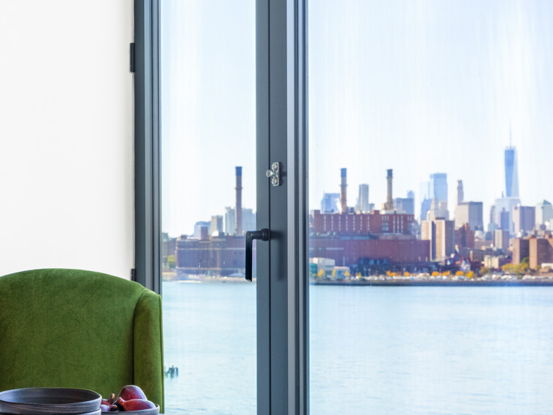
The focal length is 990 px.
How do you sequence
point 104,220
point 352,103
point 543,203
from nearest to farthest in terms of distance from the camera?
point 543,203, point 352,103, point 104,220

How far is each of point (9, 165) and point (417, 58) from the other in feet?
4.33

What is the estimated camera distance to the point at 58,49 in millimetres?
3214

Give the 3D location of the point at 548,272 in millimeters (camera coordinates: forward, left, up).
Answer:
(2209, -564, -140)

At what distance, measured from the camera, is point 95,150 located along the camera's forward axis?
10.8 ft

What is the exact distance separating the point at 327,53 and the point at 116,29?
3.04 feet

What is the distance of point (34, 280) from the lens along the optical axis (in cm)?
242

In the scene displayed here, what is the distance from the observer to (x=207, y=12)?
10.2ft

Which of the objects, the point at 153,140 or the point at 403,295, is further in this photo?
the point at 153,140

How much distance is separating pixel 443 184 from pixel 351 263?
0.35 metres

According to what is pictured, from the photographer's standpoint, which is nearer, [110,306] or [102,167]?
[110,306]

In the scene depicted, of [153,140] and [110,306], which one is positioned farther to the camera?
[153,140]

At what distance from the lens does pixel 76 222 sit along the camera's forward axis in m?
3.22

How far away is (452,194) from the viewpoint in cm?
242

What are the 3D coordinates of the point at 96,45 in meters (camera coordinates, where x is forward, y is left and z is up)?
(3.31, 0.60, 0.55)

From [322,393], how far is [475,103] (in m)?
0.88

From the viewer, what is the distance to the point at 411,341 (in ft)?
8.25

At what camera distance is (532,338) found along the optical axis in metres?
2.26

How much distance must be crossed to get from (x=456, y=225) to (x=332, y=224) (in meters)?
0.40

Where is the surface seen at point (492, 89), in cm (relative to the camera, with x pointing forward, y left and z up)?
(234, -47, 26)

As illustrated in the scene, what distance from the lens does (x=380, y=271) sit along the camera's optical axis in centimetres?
257

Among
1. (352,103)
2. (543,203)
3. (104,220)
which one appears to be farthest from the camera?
(104,220)

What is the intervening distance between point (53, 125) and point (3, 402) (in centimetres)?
194
